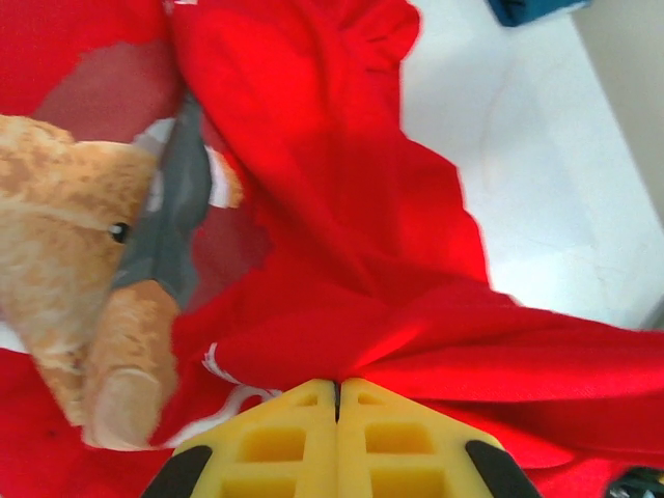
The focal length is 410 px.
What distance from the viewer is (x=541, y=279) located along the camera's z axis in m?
0.39

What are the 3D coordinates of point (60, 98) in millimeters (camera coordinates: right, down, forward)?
(-123, -68, 182)

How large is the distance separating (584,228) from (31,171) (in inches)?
19.41

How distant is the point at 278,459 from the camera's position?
72 mm

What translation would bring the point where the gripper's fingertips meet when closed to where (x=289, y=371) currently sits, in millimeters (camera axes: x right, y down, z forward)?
(-12, -4, 7)

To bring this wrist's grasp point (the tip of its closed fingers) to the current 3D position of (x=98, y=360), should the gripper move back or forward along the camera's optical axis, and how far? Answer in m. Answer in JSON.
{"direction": "forward", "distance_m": 0.057}

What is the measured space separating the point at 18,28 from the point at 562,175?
0.48m

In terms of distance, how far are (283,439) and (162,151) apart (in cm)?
16.2

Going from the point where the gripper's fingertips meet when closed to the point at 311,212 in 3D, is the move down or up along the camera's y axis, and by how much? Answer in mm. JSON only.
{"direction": "up", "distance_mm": 53}

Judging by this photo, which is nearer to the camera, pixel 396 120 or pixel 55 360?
pixel 55 360

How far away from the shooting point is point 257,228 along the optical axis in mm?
208

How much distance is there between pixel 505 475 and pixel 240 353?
7.7 cm

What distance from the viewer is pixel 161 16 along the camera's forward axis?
21.4cm

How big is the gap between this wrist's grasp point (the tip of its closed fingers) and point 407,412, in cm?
2.4

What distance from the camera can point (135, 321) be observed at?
154 millimetres

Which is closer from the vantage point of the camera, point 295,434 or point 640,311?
point 295,434

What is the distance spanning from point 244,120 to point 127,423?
144 millimetres

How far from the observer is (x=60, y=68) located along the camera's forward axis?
18.4 cm

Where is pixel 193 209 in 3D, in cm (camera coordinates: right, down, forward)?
(-6.2, -1.8, 18.2)

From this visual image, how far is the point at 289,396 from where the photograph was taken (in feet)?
0.27

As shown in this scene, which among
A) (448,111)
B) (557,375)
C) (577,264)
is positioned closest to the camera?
(557,375)

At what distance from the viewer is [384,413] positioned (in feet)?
0.24

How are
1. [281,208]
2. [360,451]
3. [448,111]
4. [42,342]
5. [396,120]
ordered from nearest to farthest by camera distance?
[360,451] < [42,342] < [281,208] < [396,120] < [448,111]

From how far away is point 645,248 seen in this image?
0.51 m

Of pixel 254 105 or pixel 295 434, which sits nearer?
pixel 295 434

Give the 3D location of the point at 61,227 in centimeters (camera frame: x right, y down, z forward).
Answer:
(-11.6, -0.9, 17.2)

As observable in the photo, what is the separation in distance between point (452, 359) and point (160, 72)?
0.651ft
